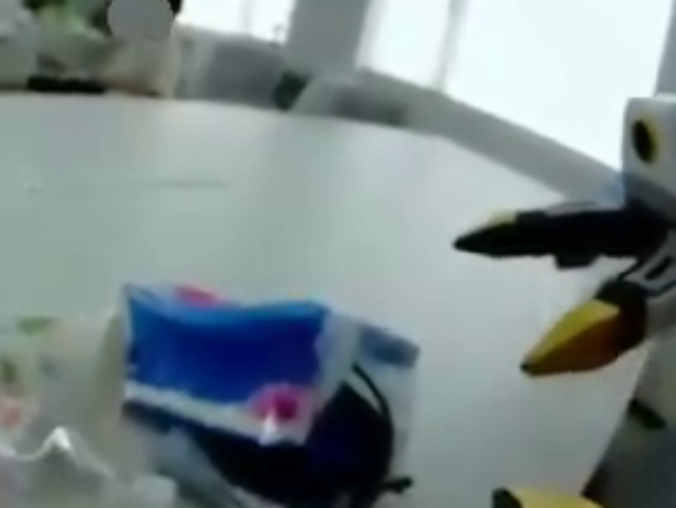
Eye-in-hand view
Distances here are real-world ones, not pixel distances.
Distance (the spot at (395, 3), the spot at (589, 164)): 1450 mm
the spot at (395, 3) or the white table seen at (142, 193) in front: the white table seen at (142, 193)
estimated depth of the spot at (572, 450): 370 mm
range to the spot at (319, 15): 3150 mm
the blue pouch seen at (251, 404) depth value: 262 mm
depth at the spot at (553, 229): 282 mm
farther target (the spot at (528, 246), the spot at (589, 164)): the spot at (589, 164)
the spot at (319, 15) to the white table seen at (142, 193) dist: 2973 mm
